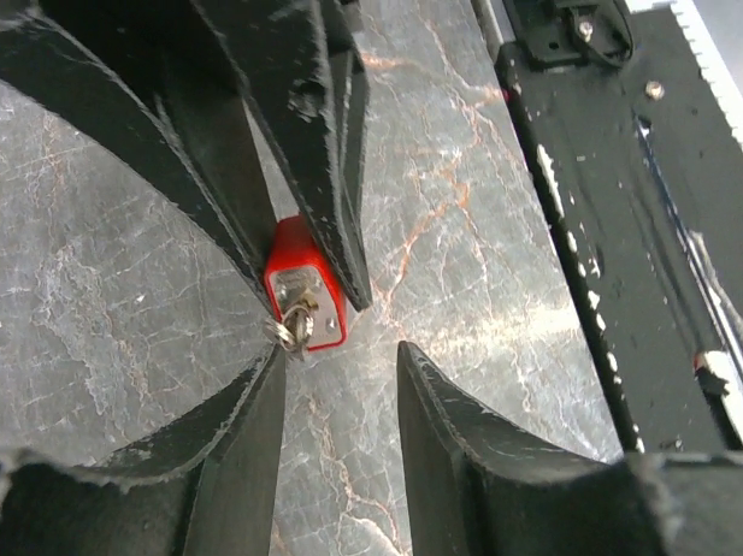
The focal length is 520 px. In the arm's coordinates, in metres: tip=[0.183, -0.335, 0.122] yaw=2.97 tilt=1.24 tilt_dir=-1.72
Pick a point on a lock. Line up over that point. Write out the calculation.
Lock: at (301, 282)
Spot straight below the gripper: (358, 408)
Error right in the picture ≈ -0.010 m
Error up in the picture ≈ 0.019 m
Picture right, in the arm's axes = (cos(yaw), sin(yaw)) = (cos(2.97), sin(2.97)) = (-0.985, 0.171)
Picture up, in the arm's axes = (-sin(yaw), cos(yaw)) = (-0.171, -0.985)
Move = error right × picture right + error up × picture up = -0.010 × (-0.985, 0.171) + 0.019 × (-0.171, -0.985) = (0.007, -0.020) m
Goal = tip + move = (0.183, -0.335) + (0.007, -0.020) = (0.190, -0.355) m
Length of the move = √(0.007² + (-0.020)²) = 0.021 m
Already lined up (within 0.02 m)? 0.021 ≥ 0.02, so no
